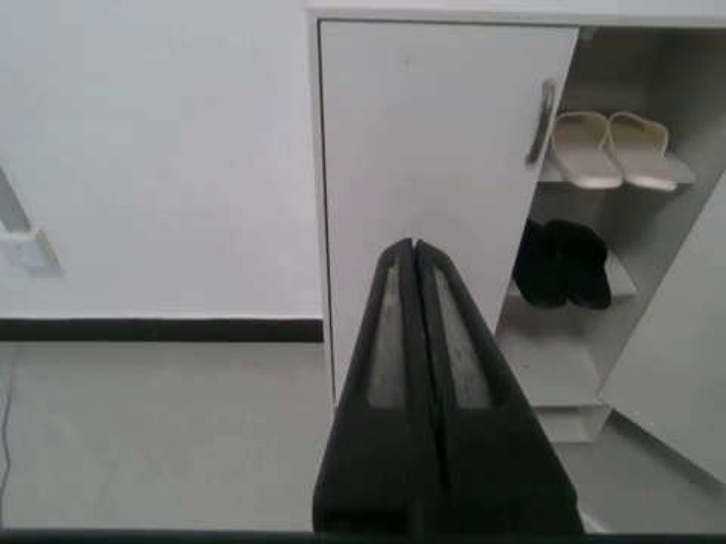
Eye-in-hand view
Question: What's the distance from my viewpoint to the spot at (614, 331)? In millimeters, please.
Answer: It's roughly 804 mm from the lens.

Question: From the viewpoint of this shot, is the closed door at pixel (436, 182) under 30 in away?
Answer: Yes.

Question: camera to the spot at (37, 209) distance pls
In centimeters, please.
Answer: Roughly 86.2 cm.

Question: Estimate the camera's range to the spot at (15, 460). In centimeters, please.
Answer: Close to 90.0 cm.

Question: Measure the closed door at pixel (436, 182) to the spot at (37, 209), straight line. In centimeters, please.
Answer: Somewhere around 71.7 cm.

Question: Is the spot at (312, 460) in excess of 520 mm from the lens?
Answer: Yes.

